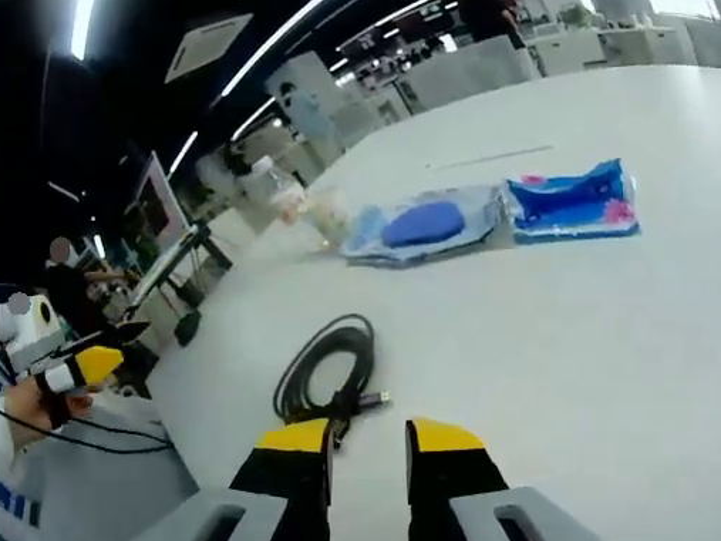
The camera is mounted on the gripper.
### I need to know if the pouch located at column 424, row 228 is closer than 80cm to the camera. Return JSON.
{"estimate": true}

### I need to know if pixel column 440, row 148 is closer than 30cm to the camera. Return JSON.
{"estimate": false}

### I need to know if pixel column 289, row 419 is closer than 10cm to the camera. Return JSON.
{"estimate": false}

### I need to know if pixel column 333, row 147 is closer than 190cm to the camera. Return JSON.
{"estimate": false}

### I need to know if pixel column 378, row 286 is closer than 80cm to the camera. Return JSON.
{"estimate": true}

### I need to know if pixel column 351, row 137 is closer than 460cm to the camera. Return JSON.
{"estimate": true}

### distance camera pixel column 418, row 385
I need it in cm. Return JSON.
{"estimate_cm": 20.6}

